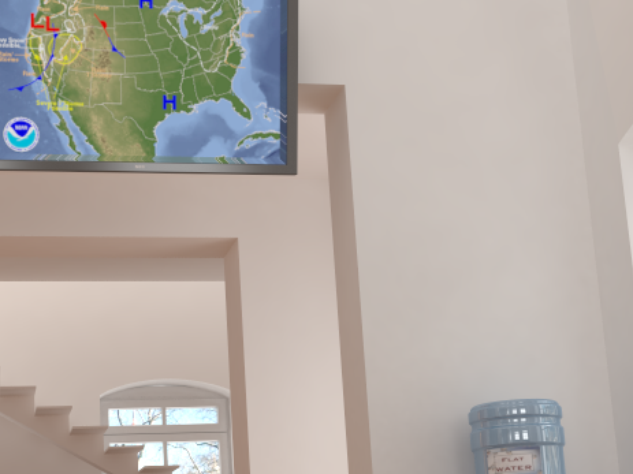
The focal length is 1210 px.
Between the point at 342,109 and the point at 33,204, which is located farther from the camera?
the point at 33,204

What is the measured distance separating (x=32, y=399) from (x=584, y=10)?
6.39 meters

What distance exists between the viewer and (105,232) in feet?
24.9

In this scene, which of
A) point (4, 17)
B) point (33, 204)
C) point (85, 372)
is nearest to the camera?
point (4, 17)

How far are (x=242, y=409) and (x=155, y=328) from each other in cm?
405

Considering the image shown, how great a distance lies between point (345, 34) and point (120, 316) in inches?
252

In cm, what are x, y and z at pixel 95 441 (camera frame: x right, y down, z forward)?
(-194, 179, 1042)

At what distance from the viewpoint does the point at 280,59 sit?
208 inches

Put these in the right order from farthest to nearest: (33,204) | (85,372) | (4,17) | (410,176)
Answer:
(85,372) → (33,204) → (410,176) → (4,17)

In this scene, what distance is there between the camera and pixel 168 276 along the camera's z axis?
33.7 feet

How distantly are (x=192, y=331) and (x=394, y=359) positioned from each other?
6.57m

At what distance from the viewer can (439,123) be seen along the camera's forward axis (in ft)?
18.4

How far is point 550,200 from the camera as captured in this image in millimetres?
5646

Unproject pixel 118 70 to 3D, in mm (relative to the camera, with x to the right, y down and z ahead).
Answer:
(-833, -698, 5105)

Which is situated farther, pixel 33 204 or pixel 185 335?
pixel 185 335

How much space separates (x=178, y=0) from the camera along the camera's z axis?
5178 millimetres

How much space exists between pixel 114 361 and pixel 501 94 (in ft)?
21.3

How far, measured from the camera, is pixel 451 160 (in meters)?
5.57

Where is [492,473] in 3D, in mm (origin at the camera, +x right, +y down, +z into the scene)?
(701, 943, 4848)

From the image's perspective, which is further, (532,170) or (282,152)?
(532,170)

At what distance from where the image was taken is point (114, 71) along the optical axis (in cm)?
510

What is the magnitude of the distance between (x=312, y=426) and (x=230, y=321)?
95 centimetres

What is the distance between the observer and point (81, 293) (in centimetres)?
1144
